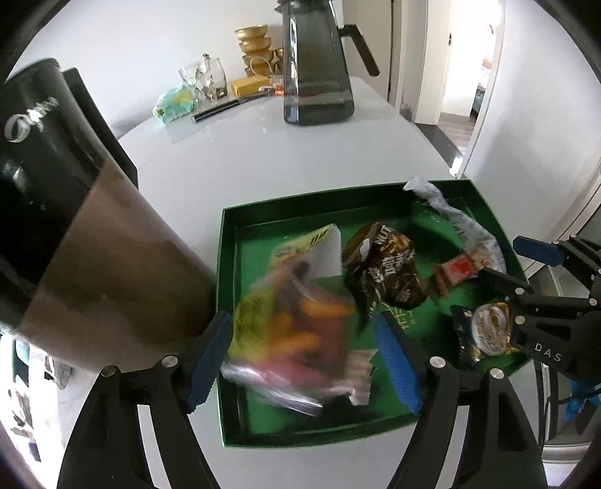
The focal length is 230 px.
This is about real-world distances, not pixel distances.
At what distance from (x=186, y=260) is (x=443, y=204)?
228mm

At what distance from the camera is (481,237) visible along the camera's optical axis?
0.551ft

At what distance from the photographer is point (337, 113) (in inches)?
13.85

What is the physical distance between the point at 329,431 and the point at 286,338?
0.311ft

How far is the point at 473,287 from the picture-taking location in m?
0.19

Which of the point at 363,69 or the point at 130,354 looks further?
the point at 363,69

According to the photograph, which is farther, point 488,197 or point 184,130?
point 488,197

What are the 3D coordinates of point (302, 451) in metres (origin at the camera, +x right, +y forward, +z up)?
(0.000, 0.133, -0.158)

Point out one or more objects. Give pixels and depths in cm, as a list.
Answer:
- brown oat snack bag (383,267): 15.3 cm
- green tray (226,263): 20.4 cm
- gold-blue packet (485,331): 14.0 cm
- small red packet (456,273): 17.8 cm
- long silver-white packet (466,230): 17.7 cm
- teal packet (171,105): 44.3 cm

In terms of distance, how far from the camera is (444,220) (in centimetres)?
23.1

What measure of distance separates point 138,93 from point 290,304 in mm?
992

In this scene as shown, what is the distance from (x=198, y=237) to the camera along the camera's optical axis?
255 millimetres

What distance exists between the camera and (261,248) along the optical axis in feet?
0.76

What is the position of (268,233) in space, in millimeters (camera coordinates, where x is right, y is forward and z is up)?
(-35, 241, 21)

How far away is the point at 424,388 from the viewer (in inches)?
2.40

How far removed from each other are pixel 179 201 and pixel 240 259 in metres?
0.15

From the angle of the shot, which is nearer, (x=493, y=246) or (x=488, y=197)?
(x=493, y=246)

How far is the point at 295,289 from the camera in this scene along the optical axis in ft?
0.45
